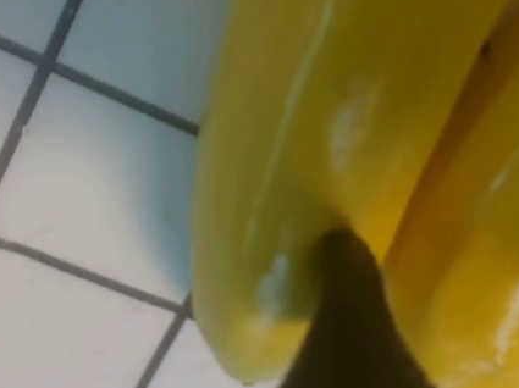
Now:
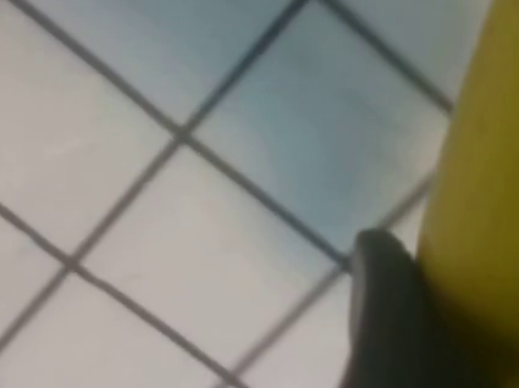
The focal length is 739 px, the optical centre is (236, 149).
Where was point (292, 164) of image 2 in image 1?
[179, 77]
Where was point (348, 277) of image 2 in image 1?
hidden
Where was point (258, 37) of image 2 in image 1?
out of view
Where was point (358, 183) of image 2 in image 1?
hidden
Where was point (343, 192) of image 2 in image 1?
hidden
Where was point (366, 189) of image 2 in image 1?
hidden
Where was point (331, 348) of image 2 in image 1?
hidden
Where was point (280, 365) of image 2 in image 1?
hidden
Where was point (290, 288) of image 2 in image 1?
hidden
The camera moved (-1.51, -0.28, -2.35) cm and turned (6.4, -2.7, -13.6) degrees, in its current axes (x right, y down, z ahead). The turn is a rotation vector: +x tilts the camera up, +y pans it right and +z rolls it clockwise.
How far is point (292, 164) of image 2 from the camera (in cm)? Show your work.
Match in image 1: (179, 77)
Lens distortion: small
Without the rotation = (179, 77) rotated by (-6.4, 2.7, 13.6) degrees = (223, 152)
Parallax in x = 223 - 292 = -69 px
Pixels from centre = 223 - 236 = -13 px
Depth = (focal length * move right - pixels from centre * move ahead) / parallax = (739 * (-1.51) - (-13) * (-2.35)) / (-69) = (-1115.89 - 30.55) / (-69) = -1146.44 / (-69) = 16.6 cm
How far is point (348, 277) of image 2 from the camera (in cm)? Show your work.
Match in image 1: hidden, so can't triangulate
Estimated depth ≈ 17.3 cm
